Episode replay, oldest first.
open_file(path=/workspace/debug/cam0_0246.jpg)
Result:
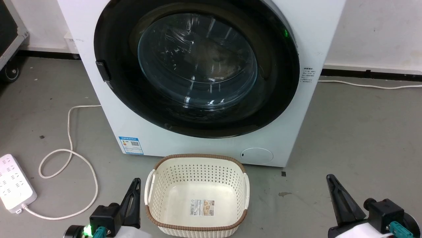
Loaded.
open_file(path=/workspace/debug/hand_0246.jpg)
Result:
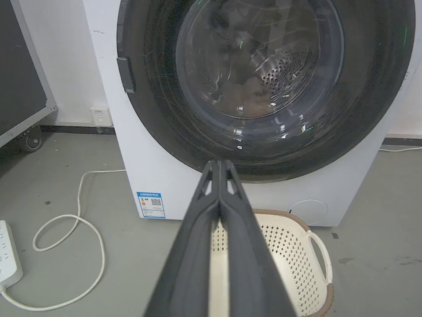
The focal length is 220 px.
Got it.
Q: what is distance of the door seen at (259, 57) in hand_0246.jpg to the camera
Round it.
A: approx. 41cm
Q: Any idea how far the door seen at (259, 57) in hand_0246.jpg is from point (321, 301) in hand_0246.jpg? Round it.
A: approx. 47cm
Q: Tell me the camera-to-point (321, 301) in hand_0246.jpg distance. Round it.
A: approx. 38cm
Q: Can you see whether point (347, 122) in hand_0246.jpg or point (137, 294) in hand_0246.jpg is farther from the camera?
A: point (137, 294) in hand_0246.jpg
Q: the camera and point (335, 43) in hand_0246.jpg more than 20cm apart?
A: yes
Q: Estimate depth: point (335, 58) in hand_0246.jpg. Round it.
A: approx. 37cm
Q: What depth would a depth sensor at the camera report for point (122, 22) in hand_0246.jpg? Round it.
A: approx. 34cm
